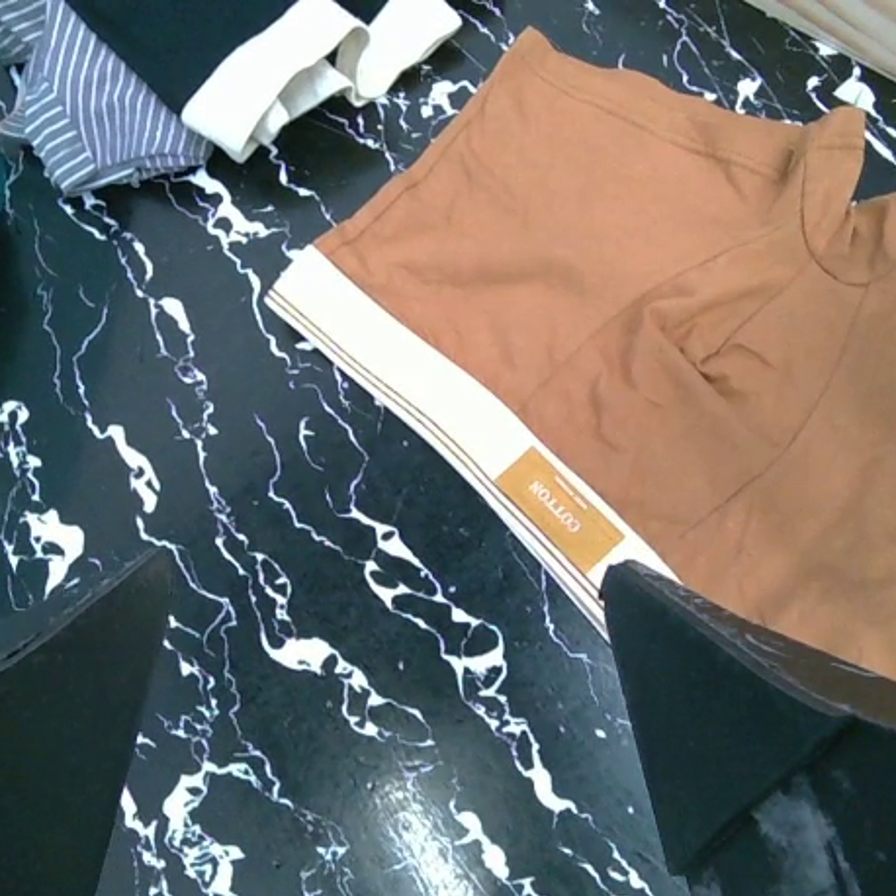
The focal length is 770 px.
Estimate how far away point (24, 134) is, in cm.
43.2
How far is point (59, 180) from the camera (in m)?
0.40
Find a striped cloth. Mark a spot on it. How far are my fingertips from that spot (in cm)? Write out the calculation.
Where the fingertips would meet: pixel (386, 575), depth ≈ 14.9 cm
Striped cloth: pixel (90, 118), depth ≈ 39.7 cm
Ahead = object depth - fingertip depth = 39.7 - 14.9 = 24.8 cm
Right of the fingertips ≈ -15.8 cm
Down from the fingertips ≈ -20.8 cm
Distance = sqrt(ahead^2 + right^2 + down^2) = sqrt(24.8^2 + (-15.8)^2 + (-20.8)^2) = 36.0 cm
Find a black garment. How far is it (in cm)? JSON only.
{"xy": [173, 40], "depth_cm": 38.6}
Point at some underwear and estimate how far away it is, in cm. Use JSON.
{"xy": [625, 294], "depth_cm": 34.7}
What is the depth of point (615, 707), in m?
0.31
